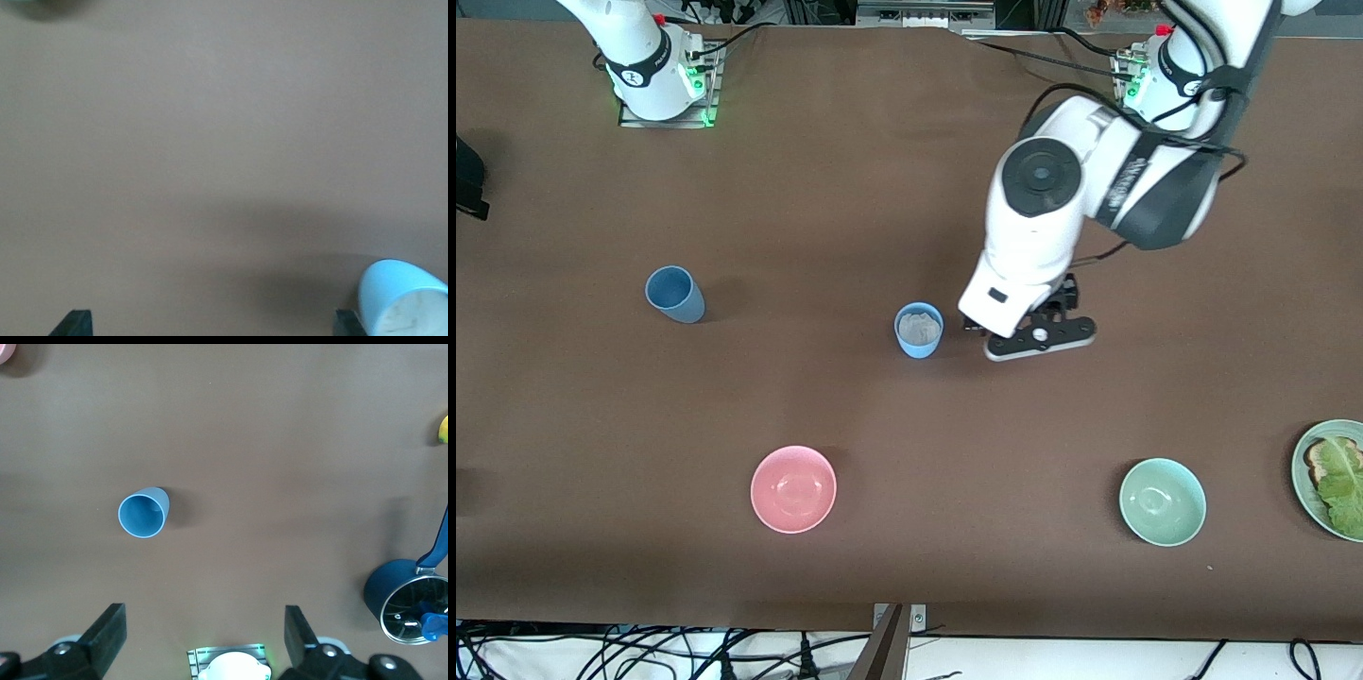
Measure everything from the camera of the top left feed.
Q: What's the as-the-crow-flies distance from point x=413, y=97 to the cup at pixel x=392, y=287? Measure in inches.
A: It comes to 7 in.
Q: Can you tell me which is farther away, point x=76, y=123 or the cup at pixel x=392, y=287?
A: The farther one is point x=76, y=123.
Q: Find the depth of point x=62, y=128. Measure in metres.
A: Somewhere near 0.41 m.
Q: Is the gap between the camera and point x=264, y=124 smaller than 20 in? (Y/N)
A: Y.
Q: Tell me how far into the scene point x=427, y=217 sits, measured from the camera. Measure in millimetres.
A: I'd estimate 376 mm.
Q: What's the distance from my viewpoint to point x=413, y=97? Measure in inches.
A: I'd estimate 14 in.
